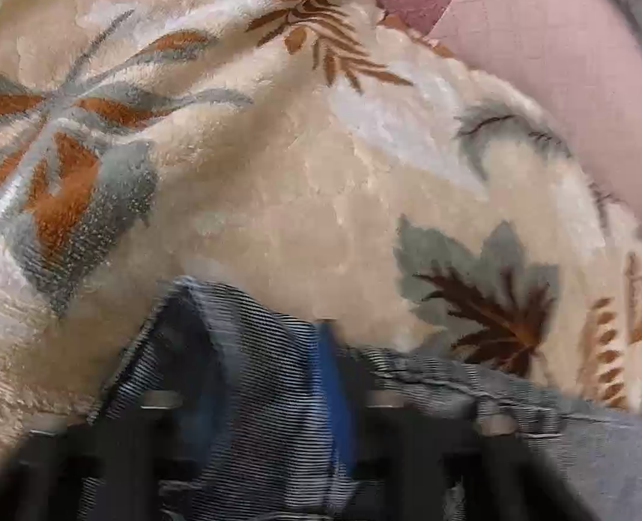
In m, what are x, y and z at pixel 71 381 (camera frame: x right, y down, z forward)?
(-0.067, 0.035, 0.081)

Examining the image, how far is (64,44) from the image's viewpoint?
122mm

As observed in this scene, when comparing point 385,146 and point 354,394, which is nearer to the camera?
point 354,394

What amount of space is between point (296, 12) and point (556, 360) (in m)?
0.281

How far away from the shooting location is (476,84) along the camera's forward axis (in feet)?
0.918

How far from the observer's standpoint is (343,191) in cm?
17.0

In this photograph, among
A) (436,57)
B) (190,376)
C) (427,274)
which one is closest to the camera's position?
(190,376)

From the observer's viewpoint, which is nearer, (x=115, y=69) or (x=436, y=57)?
(x=115, y=69)

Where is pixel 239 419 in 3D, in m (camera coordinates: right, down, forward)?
(-0.025, 0.052, 0.110)

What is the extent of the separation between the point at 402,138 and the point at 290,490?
0.186m

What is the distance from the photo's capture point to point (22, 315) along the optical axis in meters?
0.071

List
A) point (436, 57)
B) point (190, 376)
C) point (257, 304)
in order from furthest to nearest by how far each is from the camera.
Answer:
point (436, 57) > point (257, 304) > point (190, 376)

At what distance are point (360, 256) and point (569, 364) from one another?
0.193 metres

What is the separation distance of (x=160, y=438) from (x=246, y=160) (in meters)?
0.109

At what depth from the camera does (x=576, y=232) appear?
27.3 cm

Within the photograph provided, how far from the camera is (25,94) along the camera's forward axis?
0.355ft

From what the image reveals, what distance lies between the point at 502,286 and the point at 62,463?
0.724 ft

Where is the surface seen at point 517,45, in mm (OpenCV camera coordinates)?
(210, -210, 290)

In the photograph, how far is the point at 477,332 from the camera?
18.2cm

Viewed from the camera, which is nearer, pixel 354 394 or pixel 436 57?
pixel 354 394

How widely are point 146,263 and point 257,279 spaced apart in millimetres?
44

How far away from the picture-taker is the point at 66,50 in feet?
0.400

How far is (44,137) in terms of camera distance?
99 millimetres
